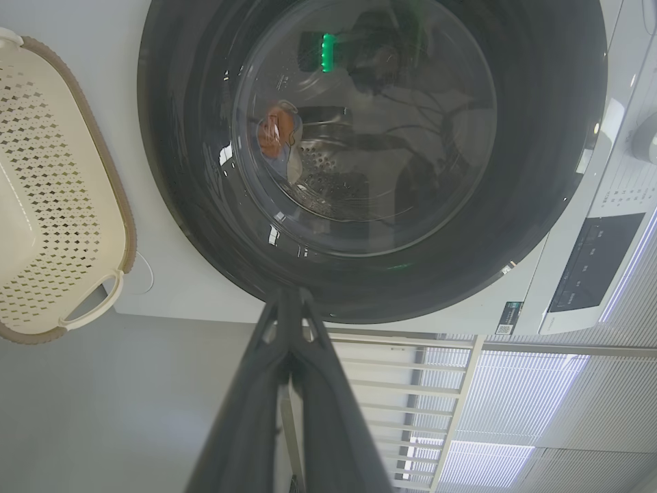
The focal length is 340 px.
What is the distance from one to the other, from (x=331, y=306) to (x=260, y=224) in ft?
0.46

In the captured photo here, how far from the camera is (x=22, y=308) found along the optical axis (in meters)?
0.34

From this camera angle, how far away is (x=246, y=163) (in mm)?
401

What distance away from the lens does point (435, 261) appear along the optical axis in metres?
0.41

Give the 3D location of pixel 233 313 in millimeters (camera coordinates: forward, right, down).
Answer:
(516, -148, 107)

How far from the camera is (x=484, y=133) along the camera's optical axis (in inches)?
13.36

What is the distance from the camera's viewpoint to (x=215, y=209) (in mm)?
380

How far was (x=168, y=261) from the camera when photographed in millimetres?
467

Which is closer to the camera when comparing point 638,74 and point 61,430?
point 638,74

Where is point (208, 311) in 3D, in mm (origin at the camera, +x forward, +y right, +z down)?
(516, -190, 103)

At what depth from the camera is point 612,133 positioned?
1.150 feet

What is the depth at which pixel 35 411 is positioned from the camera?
1.340 feet

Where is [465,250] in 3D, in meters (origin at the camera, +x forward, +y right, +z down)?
(0.398, 0.157, 0.005)

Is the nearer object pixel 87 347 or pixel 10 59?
pixel 10 59

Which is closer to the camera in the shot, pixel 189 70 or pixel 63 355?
pixel 189 70

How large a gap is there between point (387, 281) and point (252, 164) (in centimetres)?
22.4

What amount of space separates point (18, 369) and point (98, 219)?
219 millimetres

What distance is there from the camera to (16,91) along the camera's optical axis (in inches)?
12.27

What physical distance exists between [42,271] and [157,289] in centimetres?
15.2

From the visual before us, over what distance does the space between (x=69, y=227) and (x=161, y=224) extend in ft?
0.41

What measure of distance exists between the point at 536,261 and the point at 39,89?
2.006 ft
